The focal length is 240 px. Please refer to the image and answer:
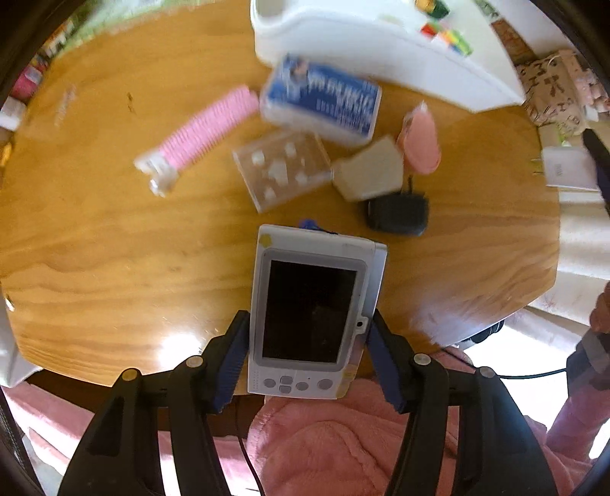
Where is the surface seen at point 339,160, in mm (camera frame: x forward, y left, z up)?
(167, -25, 72)

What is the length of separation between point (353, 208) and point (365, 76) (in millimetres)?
132

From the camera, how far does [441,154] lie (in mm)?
189

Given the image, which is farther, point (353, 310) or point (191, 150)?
point (191, 150)

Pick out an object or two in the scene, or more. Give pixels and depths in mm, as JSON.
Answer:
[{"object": "blue-and-white box", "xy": [325, 99], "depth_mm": 136}, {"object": "pink comb", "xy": [209, 126], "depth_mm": 127}, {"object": "wooden table", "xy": [114, 247], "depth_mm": 137}, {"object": "beige block", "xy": [369, 168], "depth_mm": 152}, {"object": "black adapter", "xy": [396, 213], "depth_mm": 163}, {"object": "dark screen", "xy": [317, 274], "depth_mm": 99}]

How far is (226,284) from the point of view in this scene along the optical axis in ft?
0.525

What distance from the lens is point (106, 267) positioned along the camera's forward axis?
0.136m

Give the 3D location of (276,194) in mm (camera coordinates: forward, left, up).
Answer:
(161, 21, 43)

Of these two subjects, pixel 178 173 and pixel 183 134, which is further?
pixel 178 173

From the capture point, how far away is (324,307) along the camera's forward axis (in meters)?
0.100

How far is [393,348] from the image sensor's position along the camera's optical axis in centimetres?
8.3

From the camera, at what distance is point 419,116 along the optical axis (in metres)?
0.166

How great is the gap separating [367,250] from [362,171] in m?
0.081

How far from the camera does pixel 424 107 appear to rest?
0.181 metres

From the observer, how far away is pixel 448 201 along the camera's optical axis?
0.642 feet

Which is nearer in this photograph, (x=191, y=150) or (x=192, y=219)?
(x=191, y=150)

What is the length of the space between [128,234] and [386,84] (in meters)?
0.259

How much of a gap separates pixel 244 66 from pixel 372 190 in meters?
0.149
